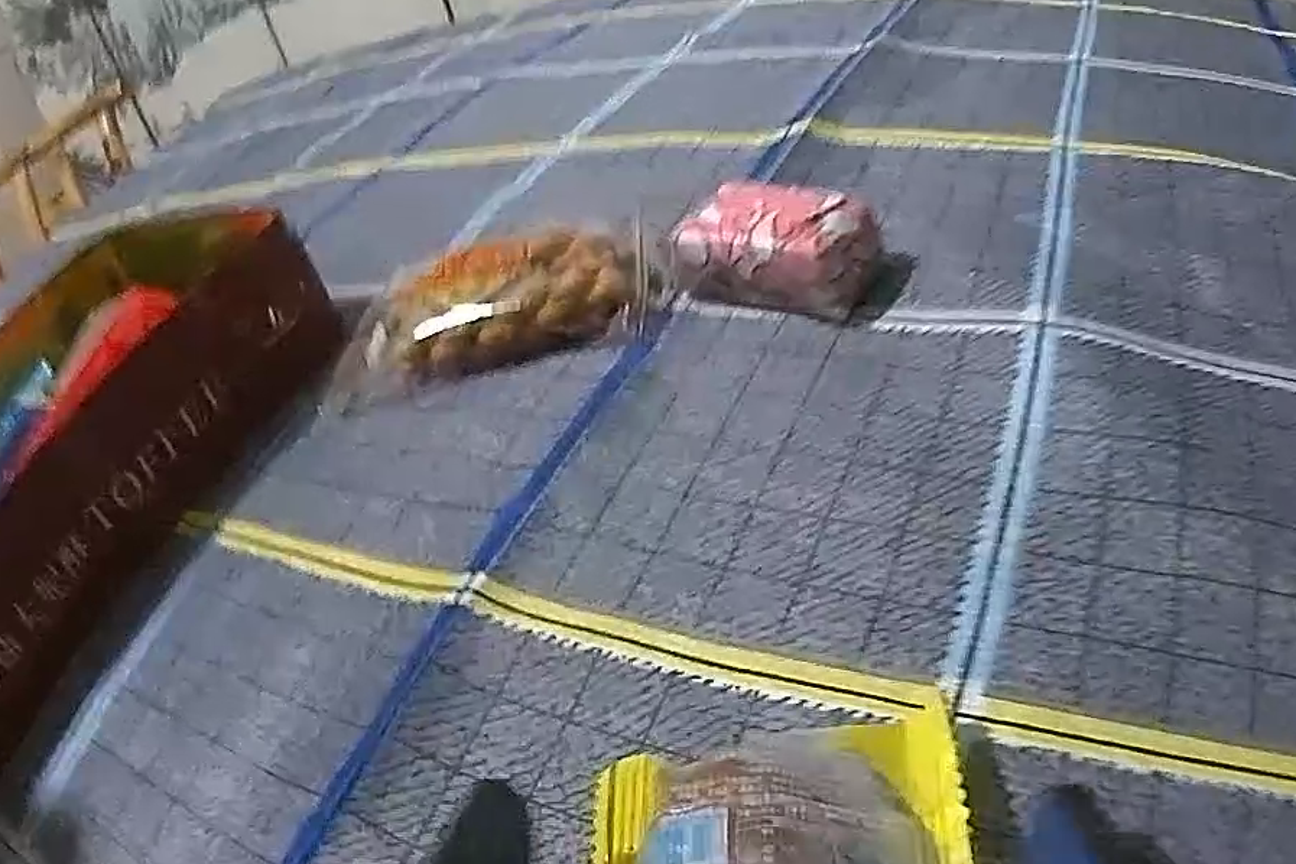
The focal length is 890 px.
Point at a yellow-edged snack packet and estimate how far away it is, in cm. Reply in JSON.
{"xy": [779, 856], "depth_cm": 11.9}
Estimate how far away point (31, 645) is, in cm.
18.1
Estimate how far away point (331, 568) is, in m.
0.20
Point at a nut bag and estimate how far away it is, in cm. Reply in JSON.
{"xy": [499, 299], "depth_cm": 23.1}
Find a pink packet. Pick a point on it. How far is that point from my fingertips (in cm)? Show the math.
Where the fingertips would meet: at (784, 806), depth: about 12.9 cm
Pink packet: at (773, 249), depth: about 21.5 cm
Forward = object depth - fingertip depth = 21.5 - 12.9 = 8.6 cm
Right of the fingertips: about -0.2 cm
Down from the fingertips: about -11.5 cm
Total distance = sqrt(forward^2 + right^2 + down^2) = sqrt(8.6^2 + (-0.2)^2 + (-11.5)^2) = 14.4 cm
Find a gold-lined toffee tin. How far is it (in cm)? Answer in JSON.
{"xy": [51, 509], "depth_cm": 18.2}
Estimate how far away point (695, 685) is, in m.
0.16
